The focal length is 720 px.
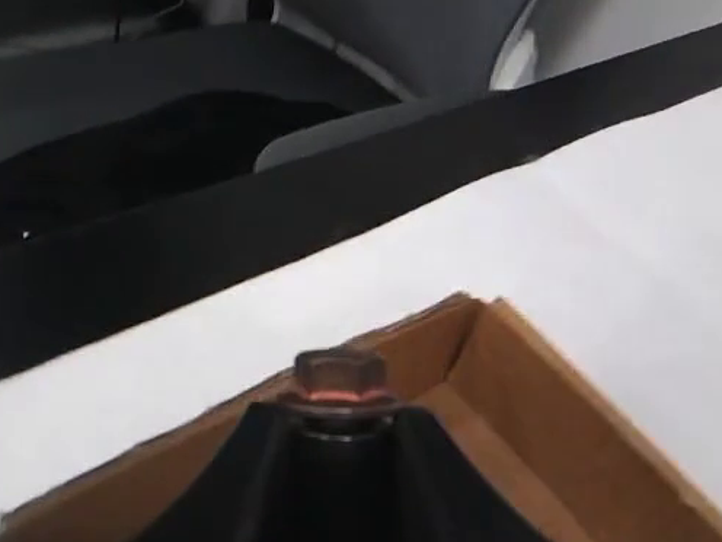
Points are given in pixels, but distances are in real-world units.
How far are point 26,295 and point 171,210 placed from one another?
6.5cm

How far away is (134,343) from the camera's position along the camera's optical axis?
24.2 centimetres

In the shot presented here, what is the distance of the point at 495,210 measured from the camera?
31.6 centimetres

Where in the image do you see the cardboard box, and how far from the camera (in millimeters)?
(562, 414), 211 millimeters

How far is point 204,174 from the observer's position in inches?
27.66

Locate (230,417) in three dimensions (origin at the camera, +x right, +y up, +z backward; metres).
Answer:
(-0.034, -0.038, -0.188)

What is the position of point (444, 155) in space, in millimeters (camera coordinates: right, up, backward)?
(39, 55, -341)

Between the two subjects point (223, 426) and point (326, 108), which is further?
point (326, 108)

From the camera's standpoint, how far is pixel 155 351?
0.24 metres

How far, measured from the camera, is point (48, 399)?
0.22 meters

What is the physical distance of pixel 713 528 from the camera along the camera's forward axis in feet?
0.60

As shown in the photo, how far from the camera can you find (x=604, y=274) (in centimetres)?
30.0

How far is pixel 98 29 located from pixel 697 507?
1614mm

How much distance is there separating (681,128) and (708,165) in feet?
0.09

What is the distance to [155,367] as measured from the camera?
23.7 cm

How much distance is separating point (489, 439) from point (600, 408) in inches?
1.76

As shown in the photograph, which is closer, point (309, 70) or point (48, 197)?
point (48, 197)

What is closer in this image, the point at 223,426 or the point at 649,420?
the point at 223,426

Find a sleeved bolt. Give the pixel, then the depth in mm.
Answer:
(339, 379), 111 mm
